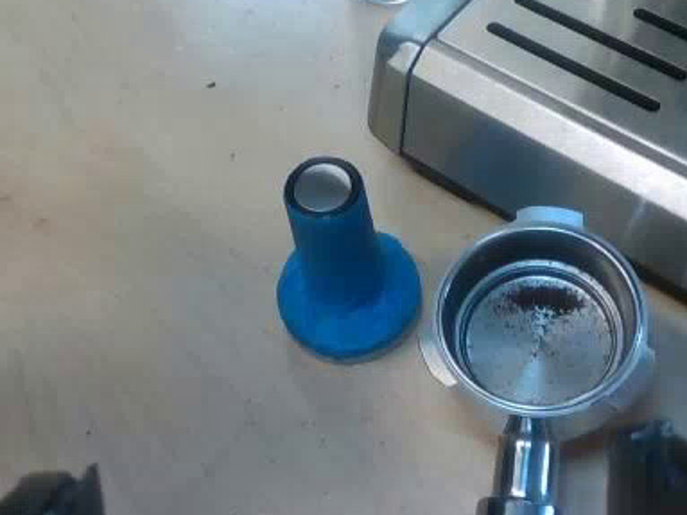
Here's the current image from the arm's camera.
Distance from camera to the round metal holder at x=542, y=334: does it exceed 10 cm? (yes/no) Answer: yes
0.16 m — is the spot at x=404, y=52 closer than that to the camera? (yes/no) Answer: no
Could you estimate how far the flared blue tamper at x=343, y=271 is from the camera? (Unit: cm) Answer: 35.3 cm
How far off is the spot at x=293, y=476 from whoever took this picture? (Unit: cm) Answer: 35.8 cm
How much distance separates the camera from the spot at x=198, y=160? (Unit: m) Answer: 0.437 m
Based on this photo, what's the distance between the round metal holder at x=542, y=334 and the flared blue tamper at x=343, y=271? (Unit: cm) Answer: 6.8 cm
